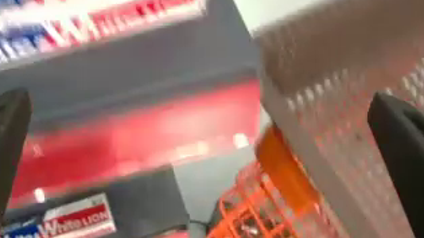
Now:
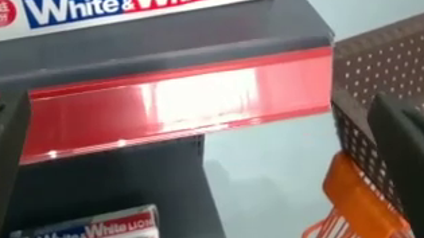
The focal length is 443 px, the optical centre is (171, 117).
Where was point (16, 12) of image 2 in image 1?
out of view
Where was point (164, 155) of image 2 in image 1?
hidden
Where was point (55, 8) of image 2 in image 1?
out of view
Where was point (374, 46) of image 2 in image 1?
[309, 29]
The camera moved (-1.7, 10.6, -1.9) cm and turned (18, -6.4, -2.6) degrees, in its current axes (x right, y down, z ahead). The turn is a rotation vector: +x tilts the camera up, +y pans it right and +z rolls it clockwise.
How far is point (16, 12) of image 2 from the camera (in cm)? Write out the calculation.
Match in image 1: out of view, so can't triangulate
Depth ≈ 26.2 cm
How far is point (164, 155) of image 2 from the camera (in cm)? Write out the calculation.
Match in image 1: hidden, so can't triangulate
Depth ≈ 74.7 cm
